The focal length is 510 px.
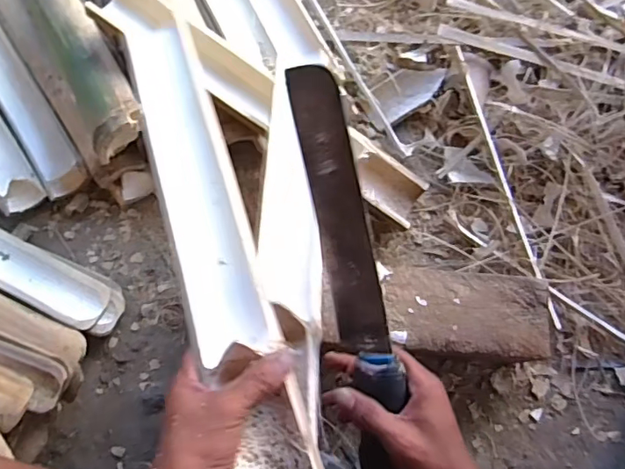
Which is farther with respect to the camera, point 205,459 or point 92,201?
point 92,201

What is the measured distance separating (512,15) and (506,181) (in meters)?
0.27

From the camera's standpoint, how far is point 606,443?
0.70m

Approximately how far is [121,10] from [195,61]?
0.23 metres

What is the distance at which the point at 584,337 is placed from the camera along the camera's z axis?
0.74 m

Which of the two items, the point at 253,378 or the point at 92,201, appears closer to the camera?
the point at 253,378

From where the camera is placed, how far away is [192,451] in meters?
0.32

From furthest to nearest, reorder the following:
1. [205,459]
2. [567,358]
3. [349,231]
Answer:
[567,358] > [349,231] > [205,459]

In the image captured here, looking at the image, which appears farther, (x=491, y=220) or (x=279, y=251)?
(x=491, y=220)

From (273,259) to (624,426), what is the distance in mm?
583

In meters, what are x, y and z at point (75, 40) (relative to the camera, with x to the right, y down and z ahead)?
(-0.325, -0.264, 0.708)

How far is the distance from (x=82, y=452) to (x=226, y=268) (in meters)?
0.41

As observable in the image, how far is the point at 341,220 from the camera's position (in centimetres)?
41.0

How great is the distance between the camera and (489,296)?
2.169 ft

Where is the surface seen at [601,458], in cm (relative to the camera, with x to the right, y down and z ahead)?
(39.5, 30.7, 69.3)

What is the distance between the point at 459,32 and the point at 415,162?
21.3 cm

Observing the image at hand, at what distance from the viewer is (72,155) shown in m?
0.76

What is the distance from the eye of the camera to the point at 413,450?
14.96 inches

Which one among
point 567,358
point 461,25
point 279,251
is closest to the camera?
point 279,251

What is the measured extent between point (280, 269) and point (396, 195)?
358mm

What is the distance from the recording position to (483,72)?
0.81m

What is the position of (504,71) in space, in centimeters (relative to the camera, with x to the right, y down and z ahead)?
(29.7, -25.0, 80.8)

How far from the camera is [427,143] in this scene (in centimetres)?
81.3
